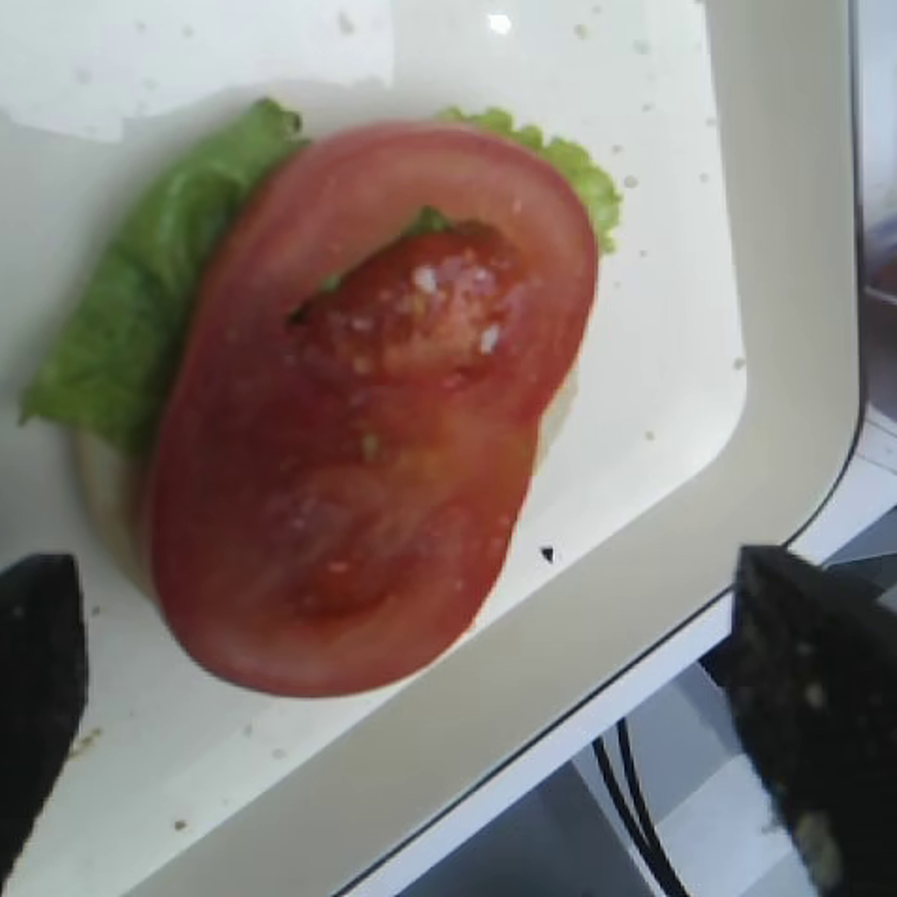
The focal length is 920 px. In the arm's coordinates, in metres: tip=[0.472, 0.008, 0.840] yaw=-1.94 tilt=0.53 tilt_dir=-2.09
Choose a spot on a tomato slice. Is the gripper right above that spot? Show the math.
Tomato slice: pixel (345, 465)
Going straight down, the gripper lands at: (330, 530)
Error right in the image ~ 0.003 m
Error up in the image ~ 0.010 m
Image right, in the arm's axes = (cos(yaw), sin(yaw)) = (cos(-1.94), sin(-1.94)) = (-0.361, -0.933)
Image up, in the arm's axes = (-sin(yaw), cos(yaw)) = (0.933, -0.361)
Move = error right * image right + error up * image up = 0.003 * (-0.361, -0.933) + 0.010 * (0.933, -0.361) = (0.008, -0.006) m
Target = tip + move = (0.472, 0.008) + (0.008, -0.006) = (0.480, 0.002) m
Length of the move = sqrt(0.008**2 + (-0.006)**2) = 0.010 m
Lined up (within 0.02 m)? 0.010 < 0.02, so yes
